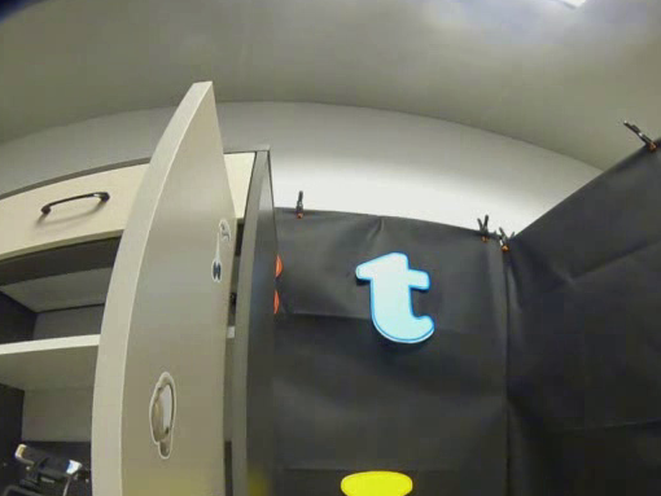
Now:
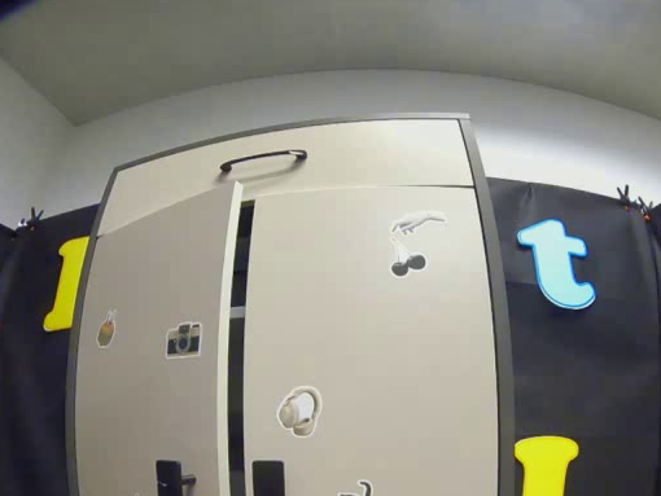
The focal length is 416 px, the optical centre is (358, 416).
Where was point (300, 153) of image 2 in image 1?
[103, 195]
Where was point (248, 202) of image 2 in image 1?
[54, 244]
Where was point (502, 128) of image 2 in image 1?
[371, 163]
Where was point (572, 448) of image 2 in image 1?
[405, 483]
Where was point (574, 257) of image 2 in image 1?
[415, 290]
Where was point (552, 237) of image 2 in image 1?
[393, 271]
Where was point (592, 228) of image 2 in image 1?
[442, 261]
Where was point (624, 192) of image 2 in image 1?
[483, 222]
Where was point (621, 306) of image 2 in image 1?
[465, 339]
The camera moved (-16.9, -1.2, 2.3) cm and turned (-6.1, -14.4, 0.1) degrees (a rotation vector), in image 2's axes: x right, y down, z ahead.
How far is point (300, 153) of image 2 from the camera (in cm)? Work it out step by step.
In image 1: (103, 195)
Lens distortion: too large to triangulate
Estimated depth: about 43.1 cm
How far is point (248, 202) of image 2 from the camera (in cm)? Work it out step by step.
In image 1: (54, 244)
Lens distortion: too large to triangulate
Estimated depth: about 44.5 cm
